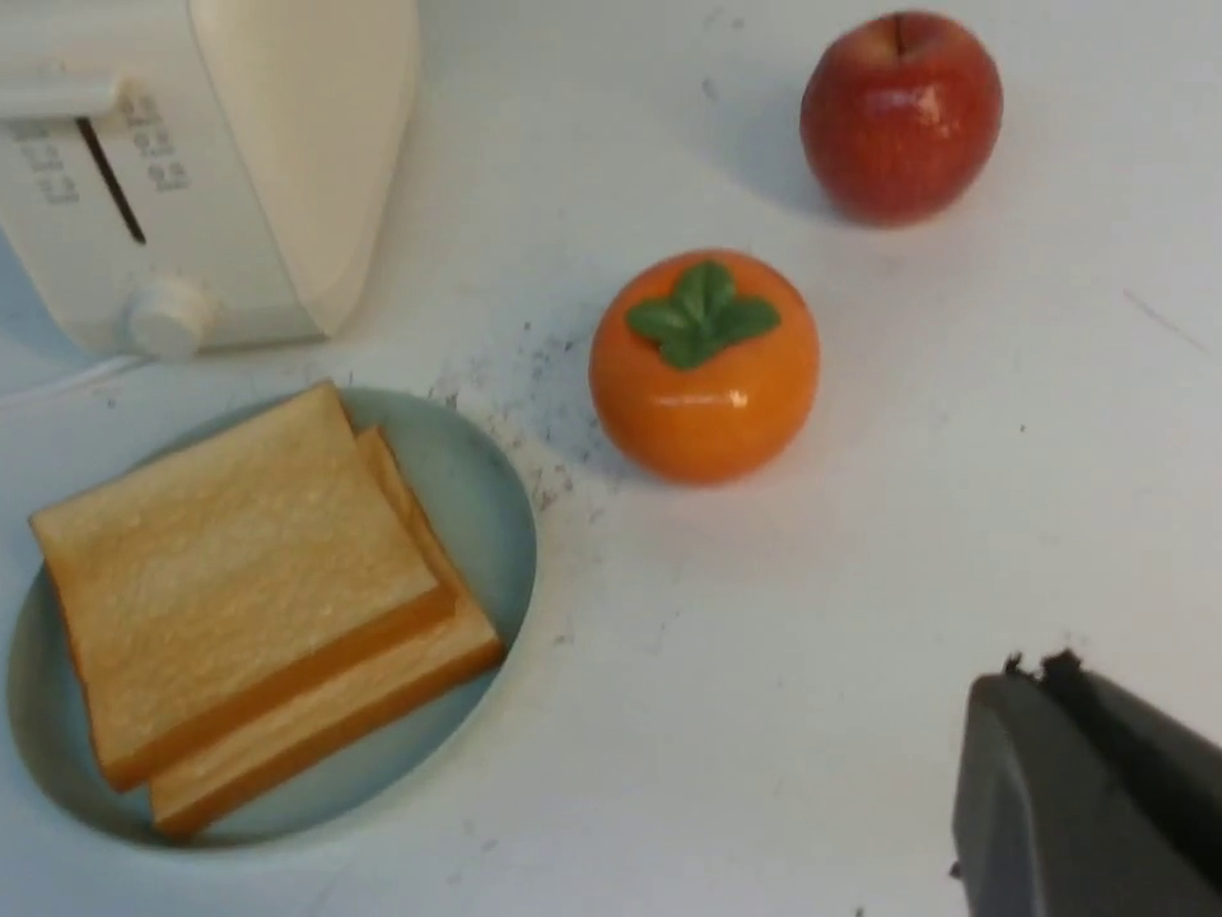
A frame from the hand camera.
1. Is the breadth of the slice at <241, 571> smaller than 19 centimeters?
yes
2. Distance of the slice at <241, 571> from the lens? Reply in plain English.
38.8 centimeters.
